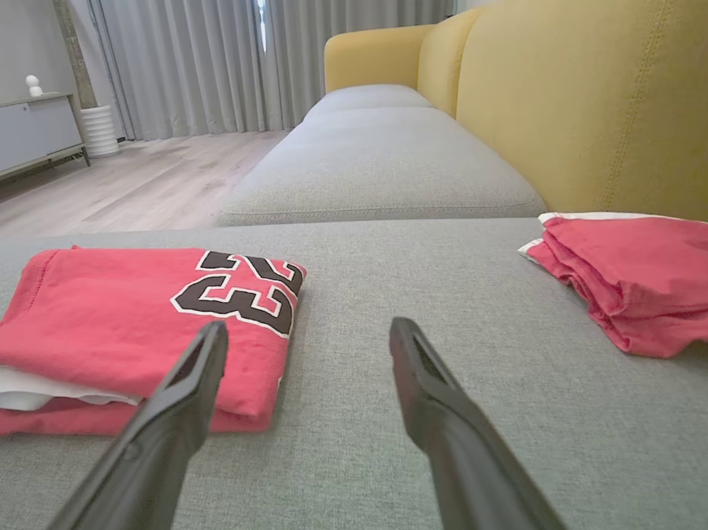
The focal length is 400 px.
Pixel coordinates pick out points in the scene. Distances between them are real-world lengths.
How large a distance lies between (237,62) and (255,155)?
4.144ft

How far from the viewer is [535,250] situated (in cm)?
35.5

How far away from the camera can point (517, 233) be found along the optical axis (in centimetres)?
42.3

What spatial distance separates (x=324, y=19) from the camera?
129.14 inches

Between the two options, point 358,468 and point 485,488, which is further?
point 358,468

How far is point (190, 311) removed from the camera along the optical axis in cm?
22.2

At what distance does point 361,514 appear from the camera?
6.47 inches

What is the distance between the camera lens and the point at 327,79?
8.902 feet

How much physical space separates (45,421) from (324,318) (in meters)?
0.175

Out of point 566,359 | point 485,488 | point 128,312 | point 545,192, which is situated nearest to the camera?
point 485,488

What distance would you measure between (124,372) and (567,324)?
269 millimetres

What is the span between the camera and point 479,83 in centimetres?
122.4

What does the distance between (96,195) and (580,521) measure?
2.453 metres

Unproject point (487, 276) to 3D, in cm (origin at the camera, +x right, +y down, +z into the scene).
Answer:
(10.5, 1.0, 33.3)

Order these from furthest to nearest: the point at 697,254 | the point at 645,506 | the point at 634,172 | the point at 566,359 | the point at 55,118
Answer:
the point at 55,118 > the point at 634,172 > the point at 697,254 > the point at 566,359 > the point at 645,506

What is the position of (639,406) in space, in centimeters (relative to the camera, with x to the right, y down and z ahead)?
(14.7, 7.4, 21.7)

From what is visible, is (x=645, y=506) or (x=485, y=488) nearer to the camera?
(x=485, y=488)

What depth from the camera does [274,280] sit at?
0.865ft

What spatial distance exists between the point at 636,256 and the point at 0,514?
39.7 cm

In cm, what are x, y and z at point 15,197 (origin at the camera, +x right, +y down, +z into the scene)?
(-194.1, -40.1, 209.2)

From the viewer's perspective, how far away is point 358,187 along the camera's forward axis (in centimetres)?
67.2

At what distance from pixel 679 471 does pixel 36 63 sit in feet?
12.255

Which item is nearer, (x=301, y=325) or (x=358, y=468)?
(x=358, y=468)
